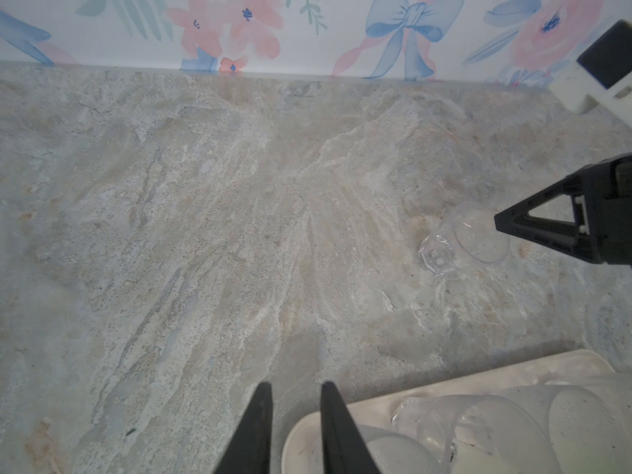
[request] Tell me if pixel 211,428 is beyond 10 cm from the camera.
[reply] yes
[request] Tell me if pixel 530,85 is beyond 100 cm from the camera.
[reply] no
[request] Tell me if pixel 269,255 is beyond 51 cm from the camera.
[reply] no
[request] Tell me if pixel 529,280 is beyond 20 cm from the camera.
[reply] yes
[request] Tell me if pixel 395,140 is beyond 30 cm from the camera.
[reply] yes
[request] Tell me if pixel 336,366 is beyond 10 cm from the camera.
[reply] yes
[request] Does pixel 0,138 fall at a range of less than 17 cm from the camera?
[reply] no
[request] I need the actual distance from pixel 529,280 to pixel 336,366, not the on-screen one. In cm, please.
[reply] approx. 28.2 cm
